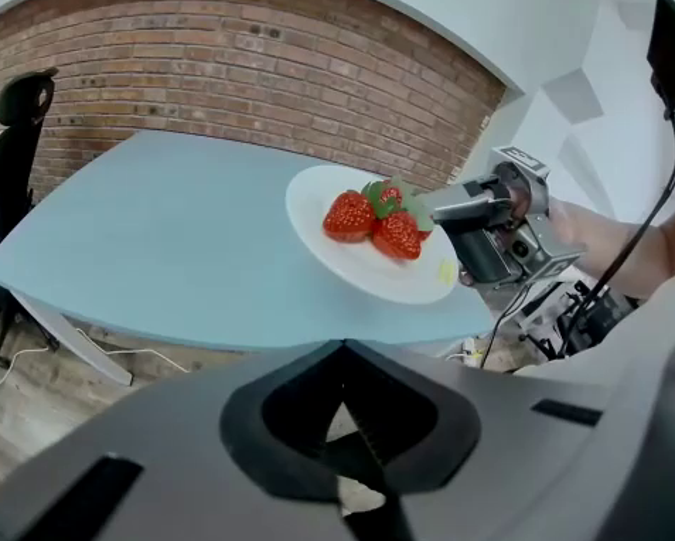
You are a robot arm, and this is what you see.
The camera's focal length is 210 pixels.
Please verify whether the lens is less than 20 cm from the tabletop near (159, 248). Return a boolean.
False

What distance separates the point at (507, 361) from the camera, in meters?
I'd say 1.338 m.

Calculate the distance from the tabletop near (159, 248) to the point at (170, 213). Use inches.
~4.3 in

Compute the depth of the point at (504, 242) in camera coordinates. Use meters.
I'd estimate 0.179 m.

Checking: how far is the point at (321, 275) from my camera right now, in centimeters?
It's roughly 42.5 cm from the lens.

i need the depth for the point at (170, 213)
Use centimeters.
That's 38.8 cm.

